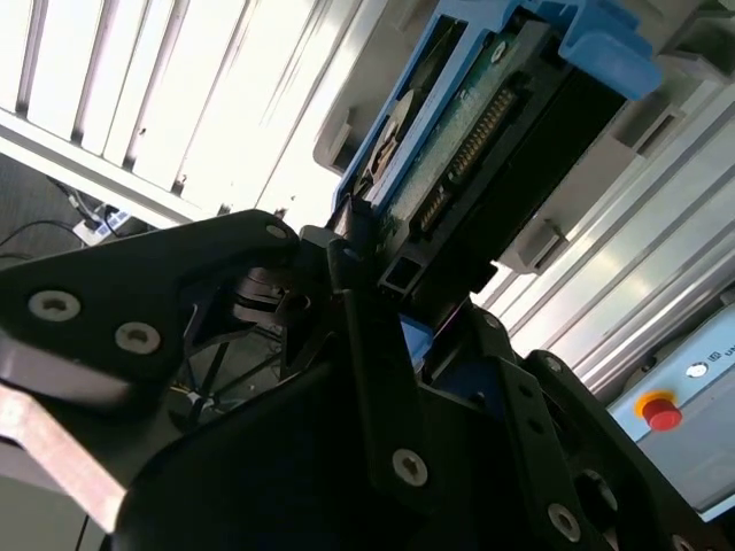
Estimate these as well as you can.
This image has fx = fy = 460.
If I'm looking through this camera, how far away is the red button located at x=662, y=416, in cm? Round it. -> 40
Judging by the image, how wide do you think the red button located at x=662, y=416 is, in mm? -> 27
